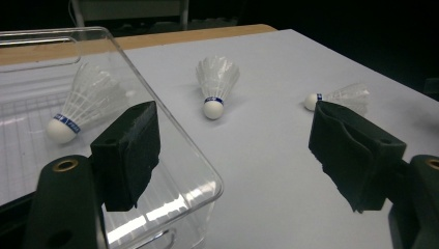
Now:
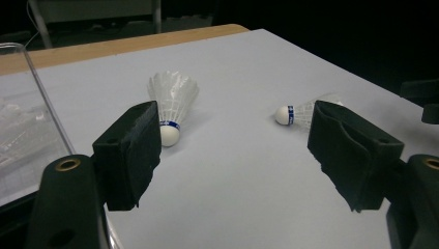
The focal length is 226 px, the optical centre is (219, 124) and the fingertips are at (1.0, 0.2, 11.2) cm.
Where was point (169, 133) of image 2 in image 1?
[215, 107]
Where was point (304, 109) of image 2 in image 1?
[332, 97]
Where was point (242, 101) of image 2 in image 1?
[274, 89]
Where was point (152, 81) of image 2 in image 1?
[202, 64]
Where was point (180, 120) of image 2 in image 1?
[224, 98]
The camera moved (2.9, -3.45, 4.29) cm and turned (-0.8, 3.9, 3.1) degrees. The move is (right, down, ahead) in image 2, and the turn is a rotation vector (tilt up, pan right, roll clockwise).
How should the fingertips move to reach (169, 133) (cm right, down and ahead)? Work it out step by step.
In image 1: (215, 107)
Lens distortion: small
With the camera's turn undone = (215, 107) rotated by (0.8, -3.9, -3.1) degrees = (199, 104)
Parallax in x = 199 − 169 = 30 px
Pixels from centre = 199 − 219 = -20 px
Depth = (focal length × move right − pixels from centre × move ahead) / parallax = (226 × 2.9 − (-20) × 4.29) / 30 = (655.4 − (-85.8)) / 30 = 741.2 / 30 = 24.7 cm
Right of the camera = (x − centre x) × depth / focal length = (169 − 219) × 24.7 / 226 = -5.5 cm
Down from the camera = (y − centre y) × depth / focal length = (133 − 124) × 24.7 / 226 = 1.0 cm
From the fingertips = (right, down, depth) − fingertips = (-5.5, 1.0, 24.7) − (1.0, 0.2, 11.2) = (-6.5, 0.8, 13.5) cm
Would closing now pinch that exact spot? no
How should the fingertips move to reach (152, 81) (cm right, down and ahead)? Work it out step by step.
In image 1: (202, 64)
Lens distortion: small
With the camera's turn undone = (202, 64) rotated by (0.8, -3.9, -3.1) degrees = (183, 62)
Parallax in x = 183 − 152 = 31 px
Pixels from centre = 183 − 219 = -36 px
Depth = (focal length × move right − pixels from centre × move ahead) / parallax = (226 × 2.9 − (-36) × 4.29) / 31 = (655.4 − (-154.44)) / 31 = 809.84 / 31 = 26.1 cm
Right of the camera = (x − centre x) × depth / focal length = (152 − 219) × 26.1 / 226 = -7.7 cm
Down from the camera = (y − centre y) × depth / focal length = (81 − 124) × 26.1 / 226 = -5.0 cm
From the fingertips = (right, down, depth) − fingertips = (-7.7, -5.0, 26.1) − (1.0, 0.2, 11.2) = (-8.7, -5.2, 14.9) cm
Would closing now pinch that exact spot? no
